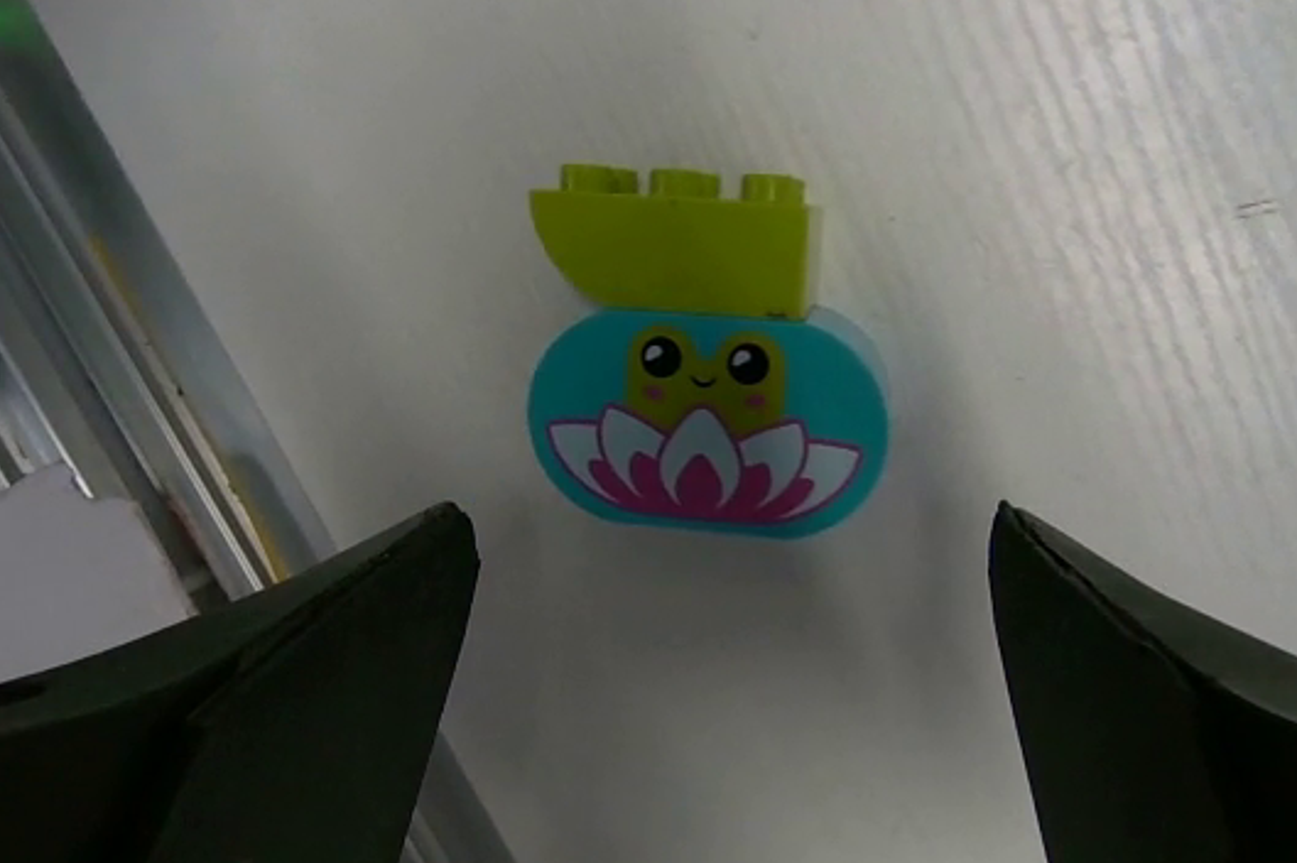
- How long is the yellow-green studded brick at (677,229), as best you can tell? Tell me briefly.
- Estimated 4.6 cm.
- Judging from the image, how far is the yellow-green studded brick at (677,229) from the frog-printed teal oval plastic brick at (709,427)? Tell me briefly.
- My estimate is 3.4 cm.
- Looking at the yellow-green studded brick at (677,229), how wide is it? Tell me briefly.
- About 2.3 cm across.
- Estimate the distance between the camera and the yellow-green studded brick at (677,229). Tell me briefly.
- 15.9 cm.
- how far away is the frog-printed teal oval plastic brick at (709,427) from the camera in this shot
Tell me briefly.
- Roughly 16.5 cm from the viewpoint.
